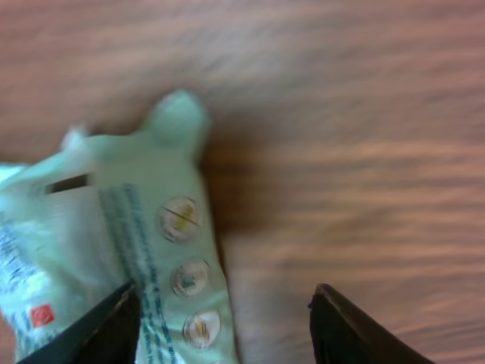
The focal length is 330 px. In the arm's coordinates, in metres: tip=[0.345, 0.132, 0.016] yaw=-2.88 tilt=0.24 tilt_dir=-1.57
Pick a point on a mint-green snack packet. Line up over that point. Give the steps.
Mint-green snack packet: at (82, 222)
Where the gripper would land: (219, 263)
Error right in the picture ≈ -0.037 m
Error up in the picture ≈ 0.025 m
Picture right, in the arm's axes = (cos(yaw), sin(yaw)) = (cos(-2.88), sin(-2.88)) = (-0.966, -0.259)
Picture up, in the arm's axes = (-sin(yaw), cos(yaw)) = (0.259, -0.966)
Move = error right * picture right + error up * picture up = -0.037 * (-0.966, -0.259) + 0.025 * (0.259, -0.966) = (0.042, -0.015) m
New position = tip + move = (0.345, 0.132) + (0.042, -0.015) = (0.387, 0.117) m
Length of the move = sqrt(0.042^2 + (-0.015)^2) = 0.045 m
Lined up before moving (within 0.02 m)? 0.045 >= 0.02, so no
